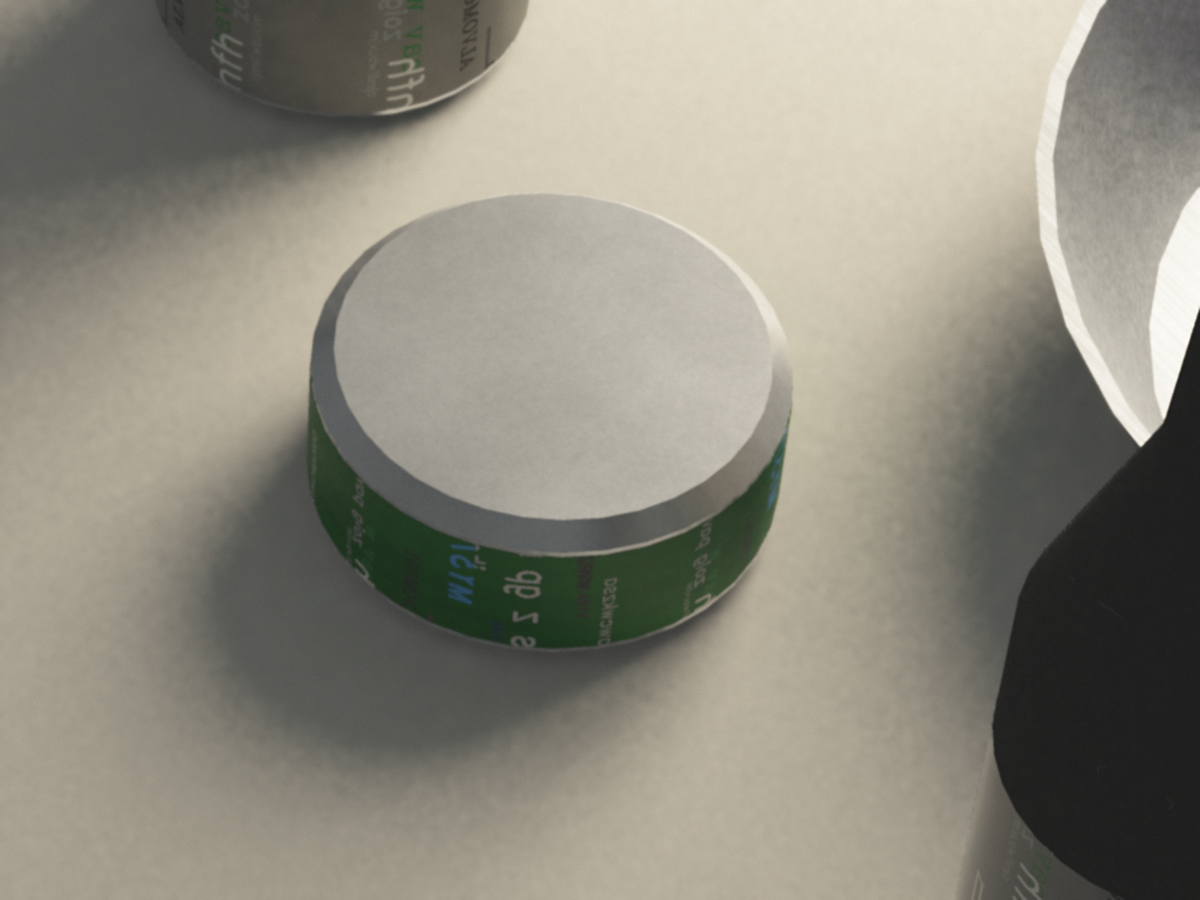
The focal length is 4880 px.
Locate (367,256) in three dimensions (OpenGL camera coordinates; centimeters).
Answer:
(-4.1, 3.4, -86.7)

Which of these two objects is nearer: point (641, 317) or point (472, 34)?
point (641, 317)

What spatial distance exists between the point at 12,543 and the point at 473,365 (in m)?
0.088

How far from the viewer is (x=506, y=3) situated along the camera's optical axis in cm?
93.3

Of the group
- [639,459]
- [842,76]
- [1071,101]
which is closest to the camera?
[639,459]

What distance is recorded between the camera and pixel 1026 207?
36.74 inches

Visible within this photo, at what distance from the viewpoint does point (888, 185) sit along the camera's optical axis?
3.066ft

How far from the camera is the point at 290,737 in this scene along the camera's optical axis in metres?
0.838

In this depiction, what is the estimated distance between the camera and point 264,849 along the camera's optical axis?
2.696 ft

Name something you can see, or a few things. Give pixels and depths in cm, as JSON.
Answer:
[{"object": "can", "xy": [547, 421], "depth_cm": 84.2}]

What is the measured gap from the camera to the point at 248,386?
2.919 ft

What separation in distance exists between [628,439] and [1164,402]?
11.4cm

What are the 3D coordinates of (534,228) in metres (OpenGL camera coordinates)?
(-0.012, 0.040, -0.872)

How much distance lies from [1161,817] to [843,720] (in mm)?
183

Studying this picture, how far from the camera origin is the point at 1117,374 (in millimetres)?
864

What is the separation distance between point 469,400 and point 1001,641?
104mm

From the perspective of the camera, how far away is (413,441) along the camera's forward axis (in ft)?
2.747

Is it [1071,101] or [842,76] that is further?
[842,76]
